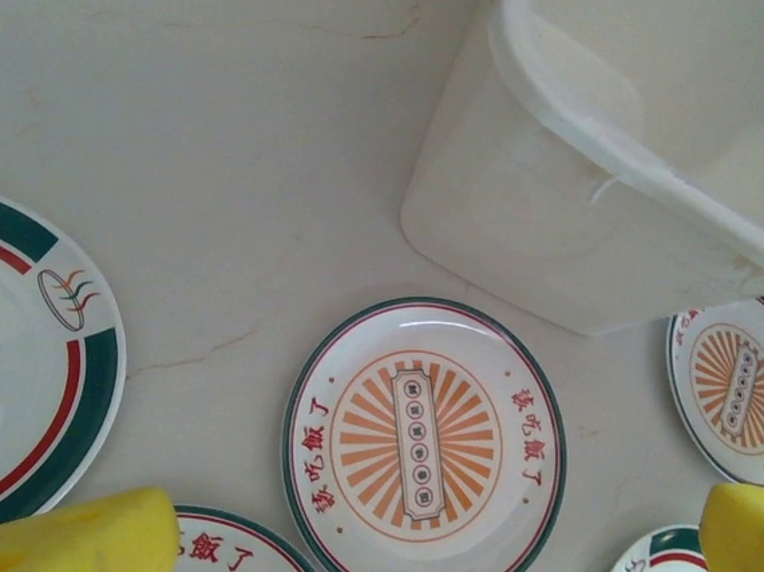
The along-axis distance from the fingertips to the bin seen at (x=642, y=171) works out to 14.0 centimeters.
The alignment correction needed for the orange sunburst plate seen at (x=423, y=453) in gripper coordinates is 0.6 centimeters left and 14.0 centimeters down.
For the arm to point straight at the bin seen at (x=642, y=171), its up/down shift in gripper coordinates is 3.5 centimeters up.
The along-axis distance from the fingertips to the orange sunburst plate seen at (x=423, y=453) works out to 18.2 centimeters.
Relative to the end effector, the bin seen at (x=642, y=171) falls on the right.
